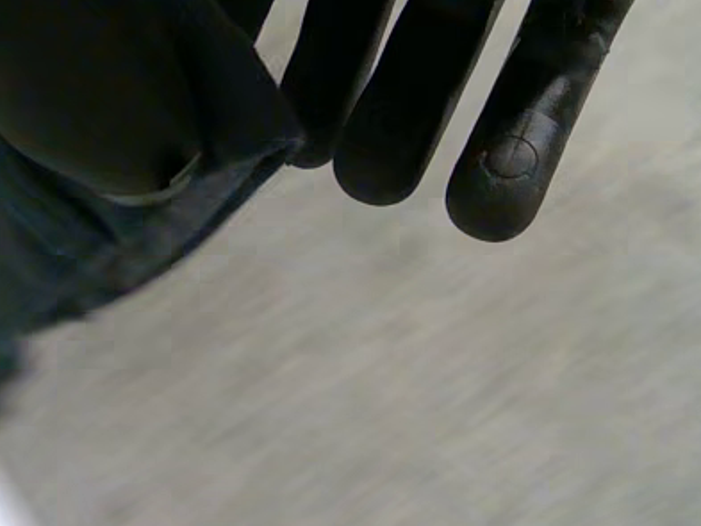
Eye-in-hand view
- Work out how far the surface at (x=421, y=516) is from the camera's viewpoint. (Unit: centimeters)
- 54 centimeters
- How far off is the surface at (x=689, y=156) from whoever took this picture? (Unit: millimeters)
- 560 millimeters
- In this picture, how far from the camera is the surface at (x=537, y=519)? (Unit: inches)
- 21 inches
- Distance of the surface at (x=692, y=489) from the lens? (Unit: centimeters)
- 53 centimeters
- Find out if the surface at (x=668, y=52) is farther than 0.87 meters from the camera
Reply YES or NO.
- NO
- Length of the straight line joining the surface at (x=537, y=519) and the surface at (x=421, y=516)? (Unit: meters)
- 0.08 meters
